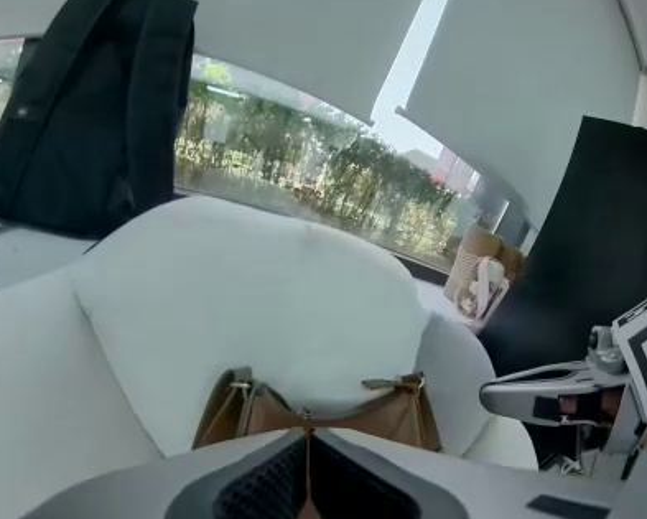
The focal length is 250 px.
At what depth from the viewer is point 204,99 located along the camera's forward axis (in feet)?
2.06

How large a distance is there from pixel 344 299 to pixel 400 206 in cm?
75.5

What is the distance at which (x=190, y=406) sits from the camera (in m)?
0.18

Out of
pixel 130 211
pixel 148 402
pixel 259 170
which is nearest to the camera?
pixel 148 402

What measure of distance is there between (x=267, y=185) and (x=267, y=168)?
0.181 ft

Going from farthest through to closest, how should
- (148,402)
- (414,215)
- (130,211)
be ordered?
1. (414,215)
2. (130,211)
3. (148,402)

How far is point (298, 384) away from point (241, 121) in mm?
729

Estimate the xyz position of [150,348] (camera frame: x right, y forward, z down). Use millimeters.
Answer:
(-149, 175, 72)

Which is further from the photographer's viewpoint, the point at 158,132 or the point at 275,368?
the point at 158,132

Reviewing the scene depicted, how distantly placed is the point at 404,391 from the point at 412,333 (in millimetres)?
97

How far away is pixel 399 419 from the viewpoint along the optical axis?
256mm

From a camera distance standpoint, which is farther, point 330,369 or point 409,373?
point 409,373

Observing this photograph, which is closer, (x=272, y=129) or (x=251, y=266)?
(x=251, y=266)

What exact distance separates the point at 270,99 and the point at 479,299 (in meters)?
0.82

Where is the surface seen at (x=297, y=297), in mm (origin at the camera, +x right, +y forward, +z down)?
(-29, 275, 42)

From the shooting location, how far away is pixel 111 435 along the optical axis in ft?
0.43

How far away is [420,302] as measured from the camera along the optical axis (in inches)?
15.11

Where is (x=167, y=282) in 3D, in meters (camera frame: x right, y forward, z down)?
(-0.138, 0.196, 0.017)

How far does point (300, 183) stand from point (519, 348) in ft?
2.65

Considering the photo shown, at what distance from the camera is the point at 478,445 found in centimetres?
34.1

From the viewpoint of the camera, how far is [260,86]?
591mm

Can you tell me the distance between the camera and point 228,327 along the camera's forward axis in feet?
0.72

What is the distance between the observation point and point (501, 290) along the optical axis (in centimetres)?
66.0
